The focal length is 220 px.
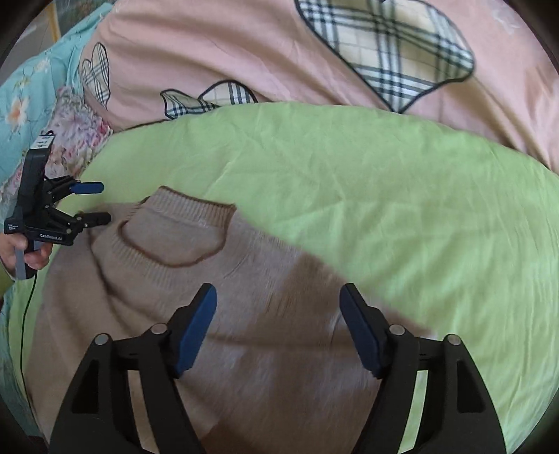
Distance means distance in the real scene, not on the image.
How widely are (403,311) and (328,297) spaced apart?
0.059 m

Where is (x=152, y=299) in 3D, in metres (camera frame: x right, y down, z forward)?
(-0.117, 0.065, 0.172)

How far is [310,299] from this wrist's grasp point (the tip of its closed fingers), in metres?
0.030

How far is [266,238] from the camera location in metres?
0.179

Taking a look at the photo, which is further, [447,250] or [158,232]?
[158,232]

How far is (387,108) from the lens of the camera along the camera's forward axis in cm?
20.7

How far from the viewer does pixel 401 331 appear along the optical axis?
66 mm

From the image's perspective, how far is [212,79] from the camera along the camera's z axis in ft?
0.826

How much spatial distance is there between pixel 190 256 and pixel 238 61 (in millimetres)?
253

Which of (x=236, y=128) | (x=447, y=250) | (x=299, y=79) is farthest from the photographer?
(x=236, y=128)

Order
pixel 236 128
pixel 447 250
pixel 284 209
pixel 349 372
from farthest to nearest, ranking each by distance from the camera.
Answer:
pixel 236 128 > pixel 284 209 > pixel 447 250 > pixel 349 372

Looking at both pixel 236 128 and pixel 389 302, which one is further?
pixel 236 128

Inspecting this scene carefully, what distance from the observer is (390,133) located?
0.642ft

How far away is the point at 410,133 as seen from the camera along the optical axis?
0.617 ft

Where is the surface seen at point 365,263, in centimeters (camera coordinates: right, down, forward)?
(6.9, 2.5, 15.6)

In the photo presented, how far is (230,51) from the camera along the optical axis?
0.208m

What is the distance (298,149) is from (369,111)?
0.338ft

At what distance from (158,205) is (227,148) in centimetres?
10.9

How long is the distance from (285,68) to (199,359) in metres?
0.323

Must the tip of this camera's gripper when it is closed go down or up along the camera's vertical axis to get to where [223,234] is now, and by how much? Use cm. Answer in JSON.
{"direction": "up", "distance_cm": 3.3}

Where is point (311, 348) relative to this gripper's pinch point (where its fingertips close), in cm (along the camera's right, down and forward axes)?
(2.1, 4.0, -0.3)

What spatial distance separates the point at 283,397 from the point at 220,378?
5.1cm

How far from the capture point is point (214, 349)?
145mm

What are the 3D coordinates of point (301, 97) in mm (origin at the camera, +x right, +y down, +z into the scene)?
(32, -176, 243)

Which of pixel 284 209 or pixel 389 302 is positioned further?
pixel 284 209

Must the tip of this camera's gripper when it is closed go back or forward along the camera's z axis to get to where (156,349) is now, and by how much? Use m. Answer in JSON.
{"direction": "back", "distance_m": 0.063}

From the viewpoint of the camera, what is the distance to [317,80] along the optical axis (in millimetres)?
215
